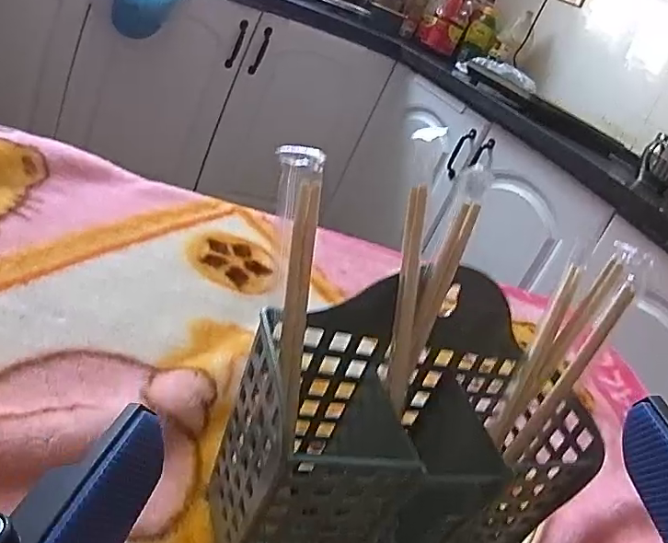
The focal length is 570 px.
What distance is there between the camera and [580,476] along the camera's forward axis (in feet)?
0.874

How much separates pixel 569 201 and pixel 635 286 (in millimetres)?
777

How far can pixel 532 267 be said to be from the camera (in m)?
1.054

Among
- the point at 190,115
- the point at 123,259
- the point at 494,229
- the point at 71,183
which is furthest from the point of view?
the point at 190,115

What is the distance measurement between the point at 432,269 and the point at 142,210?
352 mm

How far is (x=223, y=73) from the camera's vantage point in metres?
1.341

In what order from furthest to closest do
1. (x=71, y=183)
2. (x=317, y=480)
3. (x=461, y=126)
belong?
(x=461, y=126) → (x=71, y=183) → (x=317, y=480)

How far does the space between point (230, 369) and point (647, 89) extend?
154.1 centimetres

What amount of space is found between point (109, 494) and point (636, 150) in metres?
1.659

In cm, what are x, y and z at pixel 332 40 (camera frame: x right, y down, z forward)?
(-1.1, -60.1, 139.5)

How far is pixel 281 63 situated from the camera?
138.6cm

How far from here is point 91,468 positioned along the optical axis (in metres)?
0.086

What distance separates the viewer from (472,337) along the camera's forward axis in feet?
0.946

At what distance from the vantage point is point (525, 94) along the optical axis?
46.02 inches

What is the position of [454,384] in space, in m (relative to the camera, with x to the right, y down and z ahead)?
(0.062, 0.059, 0.289)

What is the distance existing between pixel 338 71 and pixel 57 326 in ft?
4.145

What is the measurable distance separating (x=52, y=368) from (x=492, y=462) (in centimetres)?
25.7

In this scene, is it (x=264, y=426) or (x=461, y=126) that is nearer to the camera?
(x=264, y=426)

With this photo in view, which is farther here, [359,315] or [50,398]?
[50,398]

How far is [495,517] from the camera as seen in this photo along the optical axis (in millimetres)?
272

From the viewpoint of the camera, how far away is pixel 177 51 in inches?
49.57

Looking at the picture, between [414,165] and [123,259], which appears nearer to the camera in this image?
[123,259]

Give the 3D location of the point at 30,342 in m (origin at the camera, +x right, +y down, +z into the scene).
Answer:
(-0.193, 0.045, 0.322)
